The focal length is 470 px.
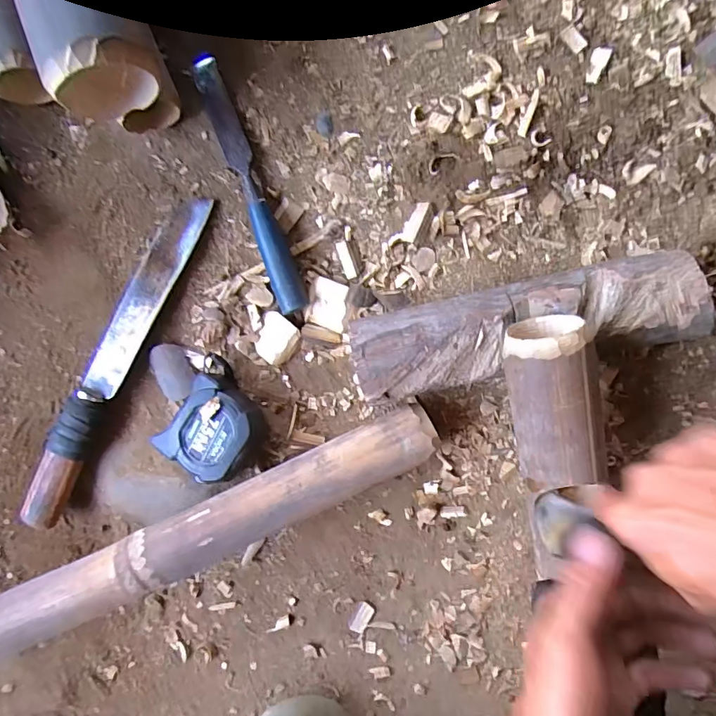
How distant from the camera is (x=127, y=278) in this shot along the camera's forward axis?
17.51 inches

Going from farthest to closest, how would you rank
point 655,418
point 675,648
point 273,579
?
point 273,579 > point 655,418 > point 675,648

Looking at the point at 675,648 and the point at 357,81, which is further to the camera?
the point at 357,81

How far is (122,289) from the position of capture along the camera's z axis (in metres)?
0.45

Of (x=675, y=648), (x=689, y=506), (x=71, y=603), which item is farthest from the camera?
(x=71, y=603)

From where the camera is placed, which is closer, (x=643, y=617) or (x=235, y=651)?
(x=643, y=617)

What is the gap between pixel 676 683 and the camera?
277 mm

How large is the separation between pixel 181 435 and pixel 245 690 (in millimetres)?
281

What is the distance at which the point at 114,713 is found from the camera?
0.50 meters

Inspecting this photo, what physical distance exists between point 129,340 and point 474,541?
14.74 inches

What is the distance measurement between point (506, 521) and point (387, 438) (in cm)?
15.0

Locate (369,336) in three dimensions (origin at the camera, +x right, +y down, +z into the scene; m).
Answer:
(0.009, -0.017, 0.373)

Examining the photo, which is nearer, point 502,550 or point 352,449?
point 352,449

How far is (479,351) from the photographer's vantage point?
369 millimetres

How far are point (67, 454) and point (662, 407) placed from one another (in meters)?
0.54

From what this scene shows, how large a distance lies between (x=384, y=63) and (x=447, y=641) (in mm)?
526

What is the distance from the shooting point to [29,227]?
0.45 metres

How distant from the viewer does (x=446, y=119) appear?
395mm

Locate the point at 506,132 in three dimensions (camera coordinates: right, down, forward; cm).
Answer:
(12.4, -18.8, 39.1)

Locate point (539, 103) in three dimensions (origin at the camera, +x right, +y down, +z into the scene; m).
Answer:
(0.149, -0.208, 0.383)

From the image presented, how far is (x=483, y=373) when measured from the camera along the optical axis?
1.239ft

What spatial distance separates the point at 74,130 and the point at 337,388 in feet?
1.12

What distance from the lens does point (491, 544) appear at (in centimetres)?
43.7
